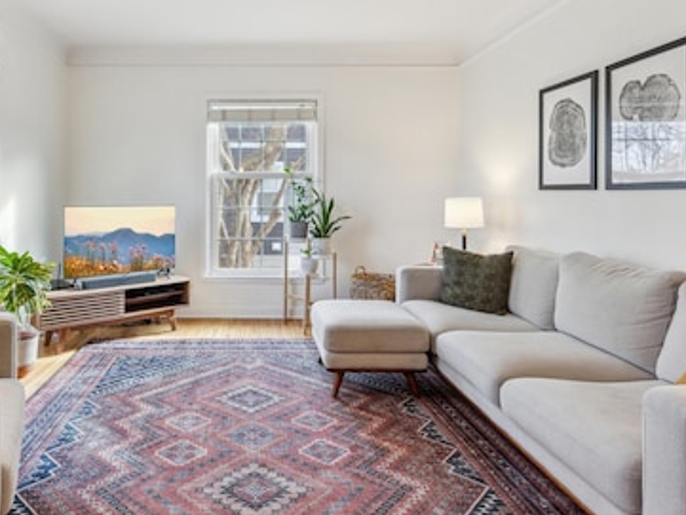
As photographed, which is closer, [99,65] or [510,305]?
[510,305]

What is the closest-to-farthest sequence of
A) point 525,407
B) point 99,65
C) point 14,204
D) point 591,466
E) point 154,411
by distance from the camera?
point 591,466, point 525,407, point 154,411, point 14,204, point 99,65

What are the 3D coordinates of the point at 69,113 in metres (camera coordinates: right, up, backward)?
(-2.51, 1.31, -4.22)

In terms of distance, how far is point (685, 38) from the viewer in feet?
8.04

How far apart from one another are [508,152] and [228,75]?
2444 mm

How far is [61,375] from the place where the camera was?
3108 millimetres

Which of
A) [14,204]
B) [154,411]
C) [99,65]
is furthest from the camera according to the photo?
[99,65]

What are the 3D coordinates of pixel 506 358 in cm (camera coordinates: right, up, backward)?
(68, -42, -247)

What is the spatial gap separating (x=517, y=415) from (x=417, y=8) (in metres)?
2.84

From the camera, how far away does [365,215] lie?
483 centimetres

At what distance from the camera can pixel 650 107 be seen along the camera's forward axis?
106 inches

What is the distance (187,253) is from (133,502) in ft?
9.63

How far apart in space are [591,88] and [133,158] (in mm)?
3562

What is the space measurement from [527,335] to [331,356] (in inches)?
39.2

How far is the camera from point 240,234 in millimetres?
4771

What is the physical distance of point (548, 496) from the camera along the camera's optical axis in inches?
88.3

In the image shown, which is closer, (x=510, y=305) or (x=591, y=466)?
(x=591, y=466)

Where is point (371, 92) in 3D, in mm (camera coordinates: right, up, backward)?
(232, 1539, -4719)

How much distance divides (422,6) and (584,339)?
2424 mm

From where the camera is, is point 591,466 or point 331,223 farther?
point 331,223

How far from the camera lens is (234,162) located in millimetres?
4668

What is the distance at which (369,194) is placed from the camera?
4.82m

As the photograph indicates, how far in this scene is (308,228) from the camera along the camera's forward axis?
14.7 feet
